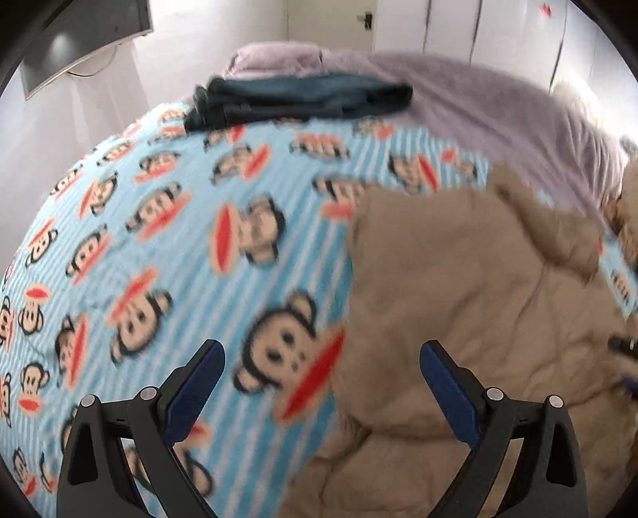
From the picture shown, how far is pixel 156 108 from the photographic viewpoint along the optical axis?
396 millimetres

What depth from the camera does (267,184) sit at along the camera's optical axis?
24.2cm

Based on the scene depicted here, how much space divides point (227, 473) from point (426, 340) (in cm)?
15.3

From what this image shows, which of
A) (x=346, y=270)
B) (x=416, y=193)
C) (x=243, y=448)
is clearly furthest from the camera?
(x=416, y=193)

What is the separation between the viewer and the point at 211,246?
0.198 metres

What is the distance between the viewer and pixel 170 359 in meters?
0.147

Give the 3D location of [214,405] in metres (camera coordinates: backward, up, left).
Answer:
(-0.134, -0.088, 0.070)

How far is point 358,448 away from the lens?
11.1cm

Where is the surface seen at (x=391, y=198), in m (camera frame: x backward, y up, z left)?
(-0.192, 0.061, -0.059)

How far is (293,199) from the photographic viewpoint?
23.2 centimetres

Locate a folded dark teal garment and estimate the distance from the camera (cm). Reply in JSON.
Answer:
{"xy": [295, 100], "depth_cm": 35.7}

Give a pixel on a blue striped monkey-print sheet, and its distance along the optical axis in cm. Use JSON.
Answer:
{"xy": [168, 247], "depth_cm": 19.7}

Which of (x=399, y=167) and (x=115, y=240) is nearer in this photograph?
(x=115, y=240)

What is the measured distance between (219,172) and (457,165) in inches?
13.16

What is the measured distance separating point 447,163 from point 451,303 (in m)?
0.260

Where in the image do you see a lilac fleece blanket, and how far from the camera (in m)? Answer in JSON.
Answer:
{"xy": [499, 108], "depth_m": 0.468}

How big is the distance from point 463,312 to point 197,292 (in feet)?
0.632

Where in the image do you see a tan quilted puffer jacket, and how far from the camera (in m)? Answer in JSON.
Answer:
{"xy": [471, 303], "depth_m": 0.141}

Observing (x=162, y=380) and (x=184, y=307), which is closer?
(x=162, y=380)

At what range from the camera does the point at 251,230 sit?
209 millimetres

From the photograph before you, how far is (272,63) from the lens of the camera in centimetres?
53.9
